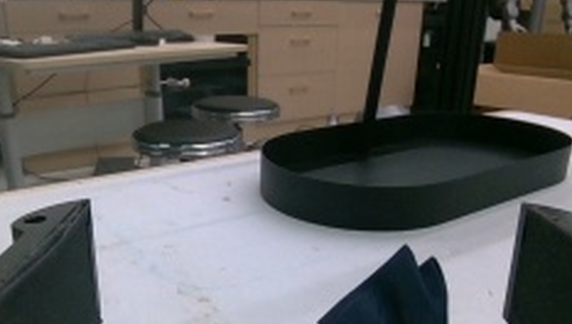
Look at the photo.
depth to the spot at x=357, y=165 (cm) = 47.5
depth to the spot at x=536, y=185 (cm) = 42.2
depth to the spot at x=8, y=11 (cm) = 222.3
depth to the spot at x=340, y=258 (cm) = 30.0
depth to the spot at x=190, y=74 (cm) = 259.1
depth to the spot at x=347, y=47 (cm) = 317.6
